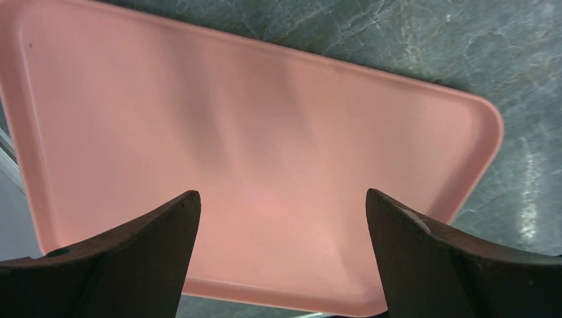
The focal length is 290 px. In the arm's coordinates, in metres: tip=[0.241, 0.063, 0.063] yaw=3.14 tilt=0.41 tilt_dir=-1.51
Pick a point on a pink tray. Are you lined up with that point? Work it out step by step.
Pink tray: pixel (265, 132)
Going straight down, the gripper lands at: (284, 150)
Offset right in the image ~ -0.013 m
Offset up in the image ~ 0.014 m
Image right, in the arm's axes = (cos(yaw), sin(yaw)) = (cos(3.14), sin(3.14)) = (-1.000, 0.002)
Image up, in the arm's axes = (-sin(yaw), cos(yaw)) = (-0.002, -1.000)
Move = offset right * image right + offset up * image up = -0.013 * (-1.000, 0.002) + 0.014 * (-0.002, -1.000) = (0.013, -0.014) m
Goal = tip + move = (0.241, 0.063) + (0.013, -0.014) = (0.254, 0.049) m
Length of the move = sqrt(0.013**2 + (-0.014)**2) = 0.019 m
Lined up (within 0.02 m)? 0.019 < 0.02, so yes
